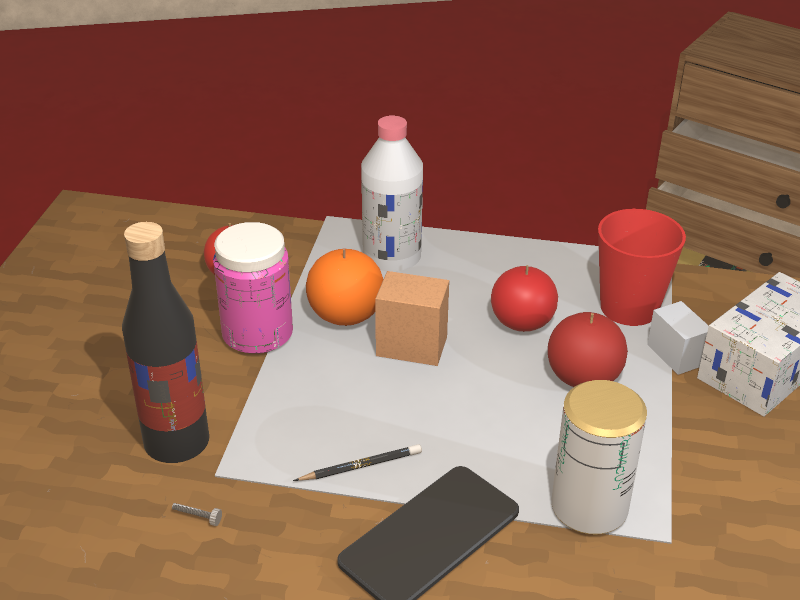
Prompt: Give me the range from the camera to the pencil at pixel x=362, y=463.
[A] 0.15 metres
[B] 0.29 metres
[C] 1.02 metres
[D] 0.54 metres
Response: [C] 1.02 metres

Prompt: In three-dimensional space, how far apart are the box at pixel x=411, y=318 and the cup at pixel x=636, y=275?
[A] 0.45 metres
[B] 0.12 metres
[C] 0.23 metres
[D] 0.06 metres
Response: [C] 0.23 metres

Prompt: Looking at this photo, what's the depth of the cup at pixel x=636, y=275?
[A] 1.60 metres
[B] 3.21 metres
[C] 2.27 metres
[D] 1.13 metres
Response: [D] 1.13 metres

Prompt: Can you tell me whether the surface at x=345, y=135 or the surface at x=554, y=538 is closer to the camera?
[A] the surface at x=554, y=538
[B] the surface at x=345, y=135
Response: [A] the surface at x=554, y=538

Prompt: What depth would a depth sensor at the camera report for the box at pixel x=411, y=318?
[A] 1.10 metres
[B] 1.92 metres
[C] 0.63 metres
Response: [A] 1.10 metres

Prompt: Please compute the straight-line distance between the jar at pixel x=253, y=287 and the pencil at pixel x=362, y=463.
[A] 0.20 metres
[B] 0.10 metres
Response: [A] 0.20 metres

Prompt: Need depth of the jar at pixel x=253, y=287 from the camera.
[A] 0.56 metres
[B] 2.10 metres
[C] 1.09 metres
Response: [C] 1.09 metres

